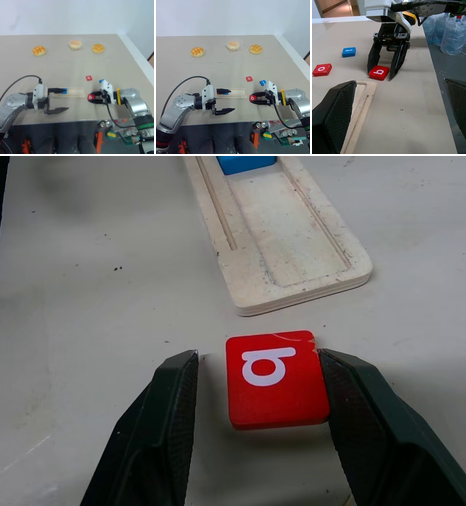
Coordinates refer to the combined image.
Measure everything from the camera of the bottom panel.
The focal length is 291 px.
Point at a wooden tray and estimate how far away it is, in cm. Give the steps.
Location: (281, 236)
Opposite edges: (210, 240), (330, 202)
Span in pixels = √((330 − 210)² + (240 − 202)²) = 126 px
Actual span ≈ 6.2 cm
Depth = focal length × actual span / span in pixels = 291 × 6.2 / 126 = 14.3 cm
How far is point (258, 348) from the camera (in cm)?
10.3
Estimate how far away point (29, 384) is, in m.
0.114
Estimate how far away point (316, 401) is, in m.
0.091
